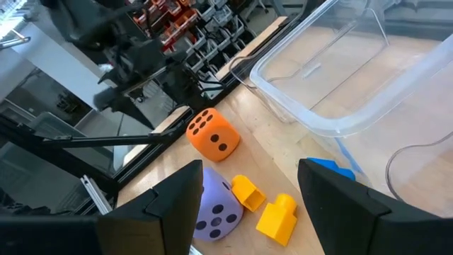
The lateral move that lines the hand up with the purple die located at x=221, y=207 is 0.020 metres to the left.
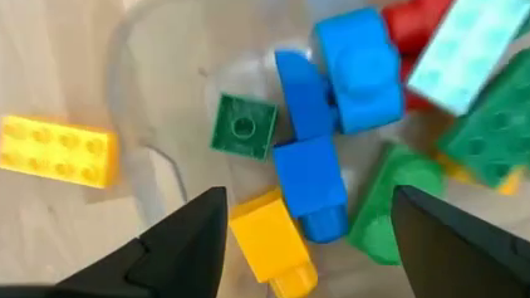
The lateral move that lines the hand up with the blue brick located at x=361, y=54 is 0.032 metres to the right.
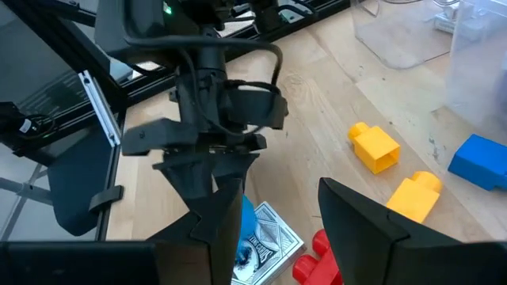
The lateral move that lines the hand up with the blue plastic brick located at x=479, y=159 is 0.199 metres to the right.
